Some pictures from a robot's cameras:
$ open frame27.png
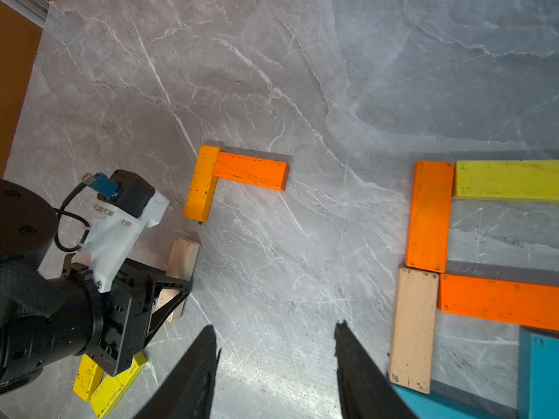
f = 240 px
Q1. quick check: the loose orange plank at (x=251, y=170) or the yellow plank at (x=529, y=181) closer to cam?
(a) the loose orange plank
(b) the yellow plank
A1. (b)

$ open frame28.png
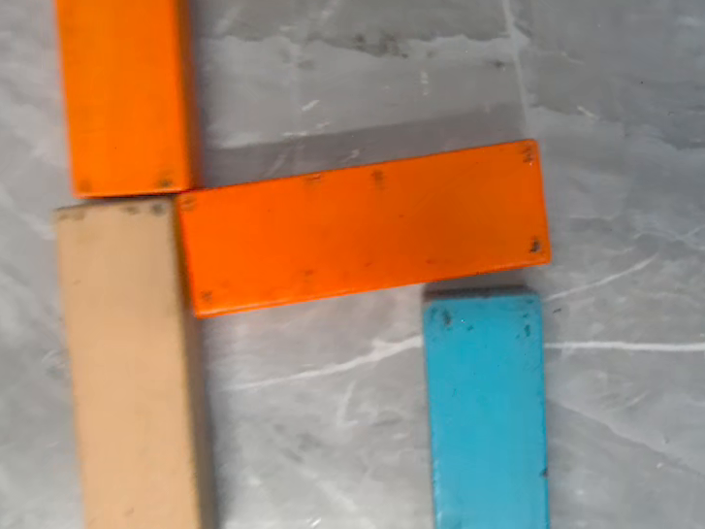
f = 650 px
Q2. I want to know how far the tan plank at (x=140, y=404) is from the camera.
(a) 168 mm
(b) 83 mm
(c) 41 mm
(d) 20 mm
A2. (a)

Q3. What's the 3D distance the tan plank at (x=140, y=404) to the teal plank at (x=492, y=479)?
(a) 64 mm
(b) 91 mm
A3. (b)

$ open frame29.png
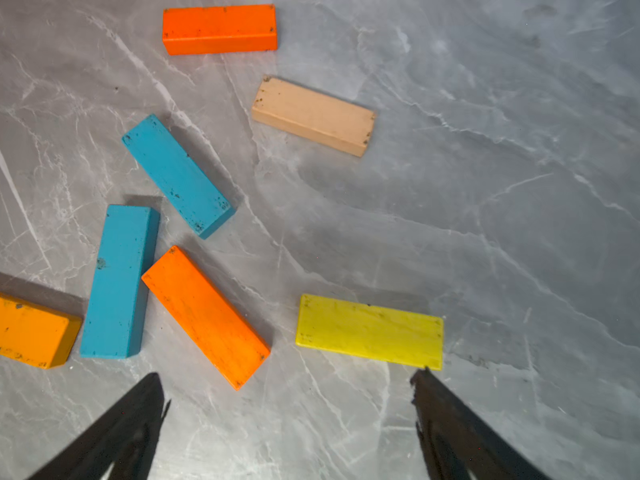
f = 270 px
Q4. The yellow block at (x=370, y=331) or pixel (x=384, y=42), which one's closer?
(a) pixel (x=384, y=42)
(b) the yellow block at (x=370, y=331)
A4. (b)

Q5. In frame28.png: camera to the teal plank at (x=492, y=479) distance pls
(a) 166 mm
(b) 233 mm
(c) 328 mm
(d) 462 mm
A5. (a)

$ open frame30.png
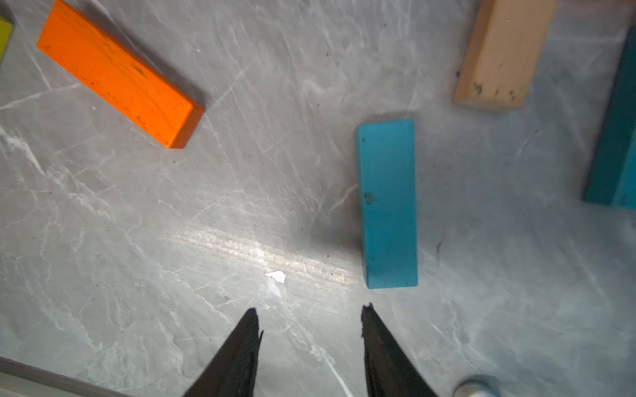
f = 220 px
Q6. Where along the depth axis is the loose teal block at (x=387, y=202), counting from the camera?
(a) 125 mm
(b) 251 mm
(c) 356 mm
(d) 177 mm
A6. (a)

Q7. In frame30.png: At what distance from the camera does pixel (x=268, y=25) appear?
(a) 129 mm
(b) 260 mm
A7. (a)

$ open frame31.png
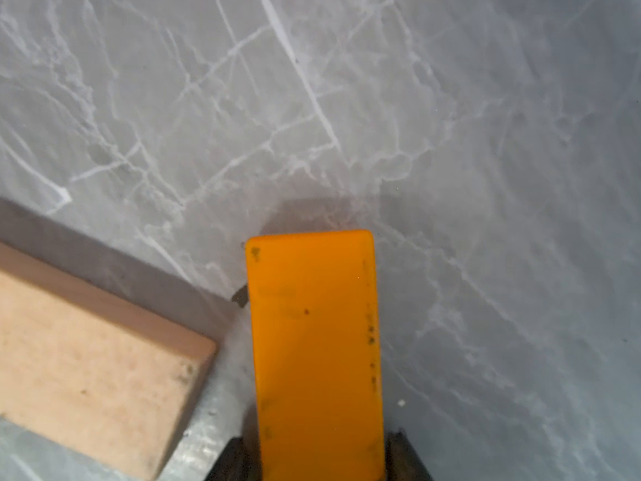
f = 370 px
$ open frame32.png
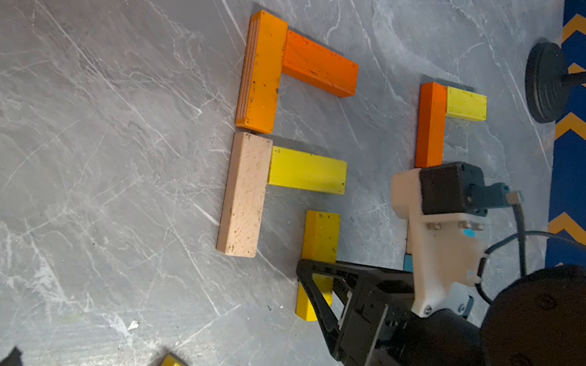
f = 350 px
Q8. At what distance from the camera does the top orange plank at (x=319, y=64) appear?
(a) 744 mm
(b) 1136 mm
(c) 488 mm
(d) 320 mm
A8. (d)

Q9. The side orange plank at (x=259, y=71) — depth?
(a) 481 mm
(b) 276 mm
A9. (b)

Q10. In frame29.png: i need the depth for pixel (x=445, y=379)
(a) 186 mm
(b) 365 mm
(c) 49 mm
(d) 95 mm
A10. (a)

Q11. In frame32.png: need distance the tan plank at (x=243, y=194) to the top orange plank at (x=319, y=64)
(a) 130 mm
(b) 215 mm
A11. (a)

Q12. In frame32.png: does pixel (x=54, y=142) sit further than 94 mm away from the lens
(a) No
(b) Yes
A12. (b)

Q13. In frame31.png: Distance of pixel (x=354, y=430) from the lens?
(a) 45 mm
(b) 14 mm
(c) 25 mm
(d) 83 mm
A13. (d)

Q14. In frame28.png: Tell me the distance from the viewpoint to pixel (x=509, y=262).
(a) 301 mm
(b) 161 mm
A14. (b)

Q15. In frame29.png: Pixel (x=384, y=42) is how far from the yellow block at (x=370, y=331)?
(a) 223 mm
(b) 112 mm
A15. (a)

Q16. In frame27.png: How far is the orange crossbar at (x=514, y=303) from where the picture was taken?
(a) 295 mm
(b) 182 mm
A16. (b)

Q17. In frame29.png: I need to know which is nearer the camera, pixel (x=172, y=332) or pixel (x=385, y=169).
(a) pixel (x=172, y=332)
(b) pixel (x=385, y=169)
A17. (a)

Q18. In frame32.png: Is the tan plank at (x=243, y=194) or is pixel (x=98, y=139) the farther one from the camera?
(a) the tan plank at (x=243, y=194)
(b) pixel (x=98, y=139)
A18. (a)

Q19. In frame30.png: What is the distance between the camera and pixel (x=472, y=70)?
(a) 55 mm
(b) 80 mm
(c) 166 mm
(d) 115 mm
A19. (d)

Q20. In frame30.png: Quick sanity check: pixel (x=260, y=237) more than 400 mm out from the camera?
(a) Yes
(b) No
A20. (b)

